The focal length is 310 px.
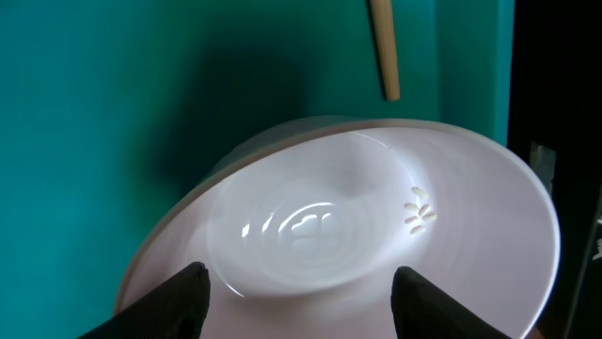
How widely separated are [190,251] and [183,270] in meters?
0.031

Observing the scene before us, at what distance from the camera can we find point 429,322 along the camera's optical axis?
70 mm

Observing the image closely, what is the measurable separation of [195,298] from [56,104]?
7.0 centimetres

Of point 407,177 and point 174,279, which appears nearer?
point 174,279

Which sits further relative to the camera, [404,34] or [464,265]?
[464,265]

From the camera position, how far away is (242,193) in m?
0.113

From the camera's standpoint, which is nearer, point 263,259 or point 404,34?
point 404,34

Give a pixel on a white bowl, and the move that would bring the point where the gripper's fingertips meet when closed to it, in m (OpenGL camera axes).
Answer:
(320, 221), offset (0.008, 0.013, -0.031)

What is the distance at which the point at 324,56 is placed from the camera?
3.81 inches

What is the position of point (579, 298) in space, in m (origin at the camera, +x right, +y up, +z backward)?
(0.147, -0.068, -0.160)

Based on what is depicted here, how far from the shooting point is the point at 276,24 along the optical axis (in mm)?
91

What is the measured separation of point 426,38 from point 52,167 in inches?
5.05

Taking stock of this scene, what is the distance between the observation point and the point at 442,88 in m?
0.107

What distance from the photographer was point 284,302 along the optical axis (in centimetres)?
14.3

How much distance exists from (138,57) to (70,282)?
3.61 inches

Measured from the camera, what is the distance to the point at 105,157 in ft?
0.325

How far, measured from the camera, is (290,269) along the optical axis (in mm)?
135

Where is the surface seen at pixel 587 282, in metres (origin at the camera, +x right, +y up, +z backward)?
(0.151, -0.060, -0.160)
